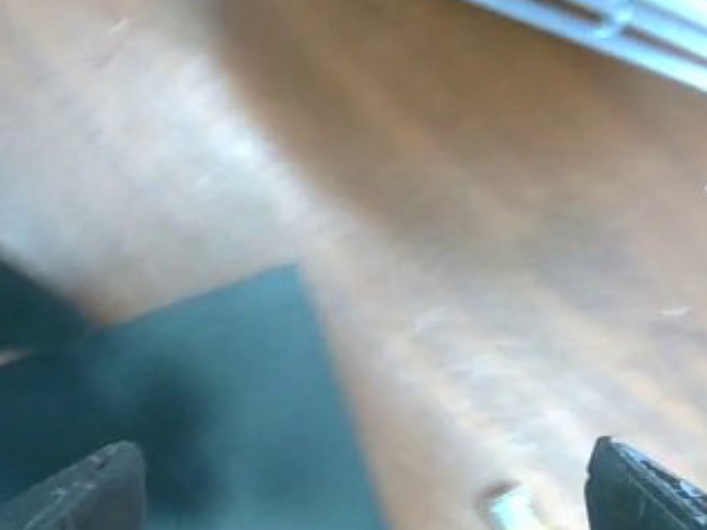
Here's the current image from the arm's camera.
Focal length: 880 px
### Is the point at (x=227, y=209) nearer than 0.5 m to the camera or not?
yep

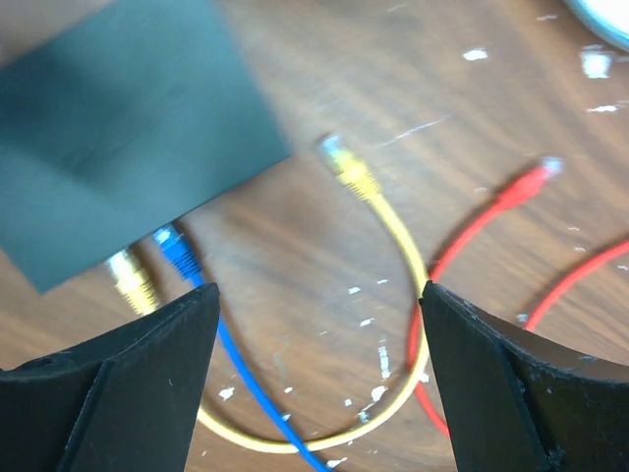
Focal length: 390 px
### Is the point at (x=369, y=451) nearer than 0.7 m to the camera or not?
yep

